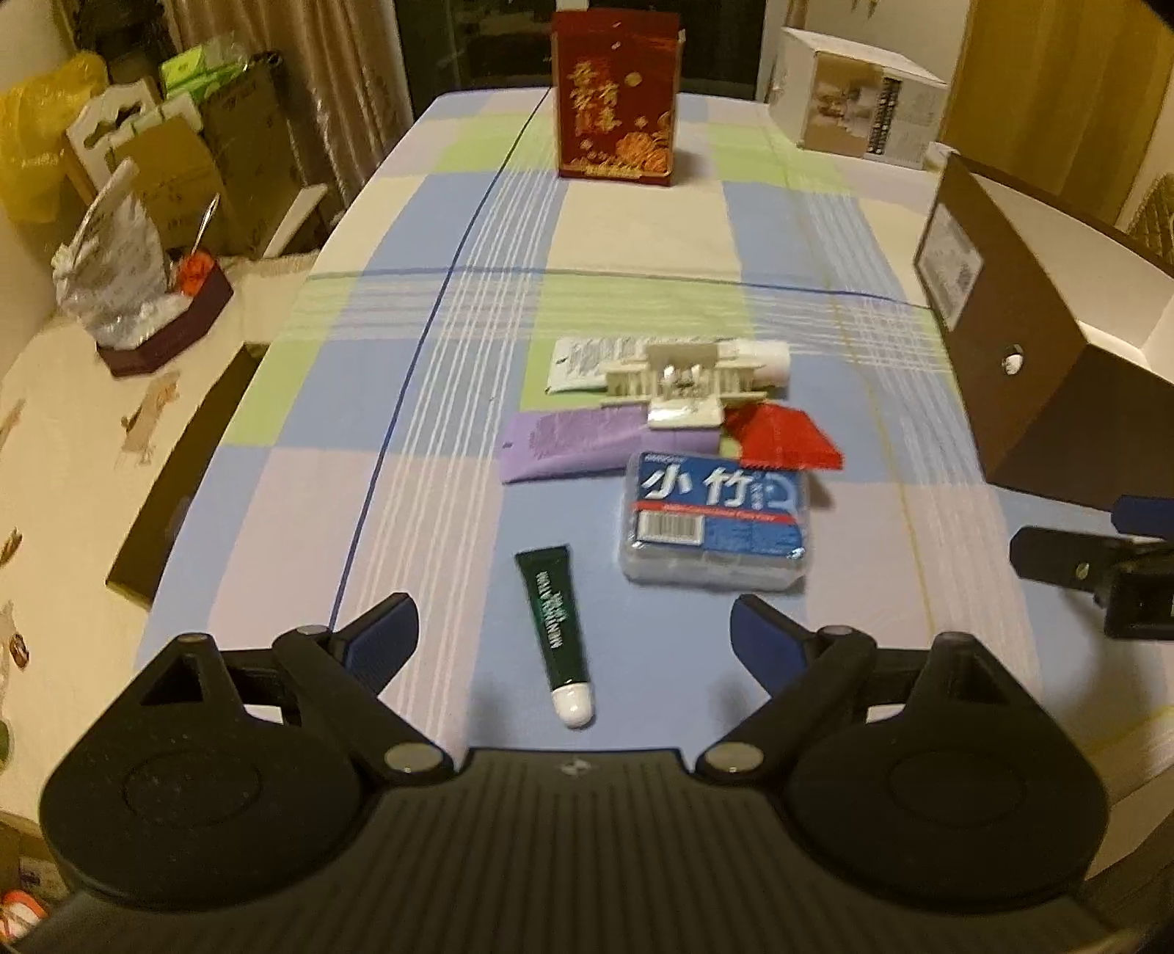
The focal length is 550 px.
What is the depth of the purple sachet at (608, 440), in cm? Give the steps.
True size: about 11.7 cm
Endpoints: (498, 450), (719, 430)
Apparent size = sqrt((719 - 498)^2 + (450 - 430)^2) = 222 px
Depth = focal length * true size / apparent size = 550 * 11.7 / 222 = 29.0 cm
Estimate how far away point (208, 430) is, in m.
0.54
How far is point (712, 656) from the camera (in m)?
0.23
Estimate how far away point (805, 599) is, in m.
0.24
